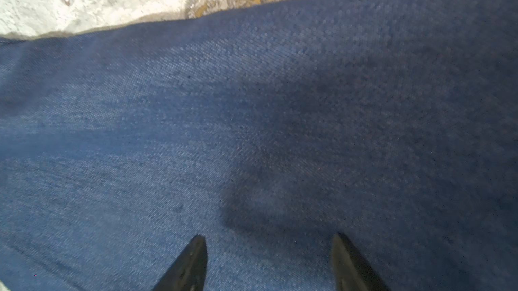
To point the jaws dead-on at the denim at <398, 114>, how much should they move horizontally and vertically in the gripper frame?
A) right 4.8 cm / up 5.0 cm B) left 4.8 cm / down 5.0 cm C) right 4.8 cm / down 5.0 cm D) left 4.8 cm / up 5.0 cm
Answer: A
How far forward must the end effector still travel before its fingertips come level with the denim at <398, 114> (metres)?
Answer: 0.016 m.
